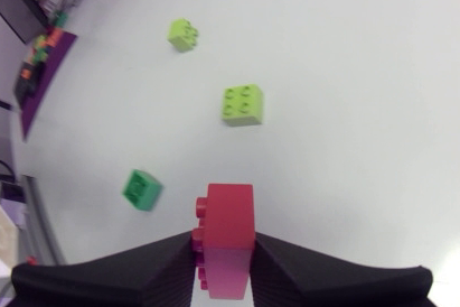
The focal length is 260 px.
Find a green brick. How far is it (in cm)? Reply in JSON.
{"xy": [242, 110], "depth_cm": 20.7}
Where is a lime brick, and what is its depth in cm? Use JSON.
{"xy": [182, 33], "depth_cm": 26.4}
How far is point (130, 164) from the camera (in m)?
0.294
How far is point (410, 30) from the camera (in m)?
0.166
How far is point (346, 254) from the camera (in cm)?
16.3
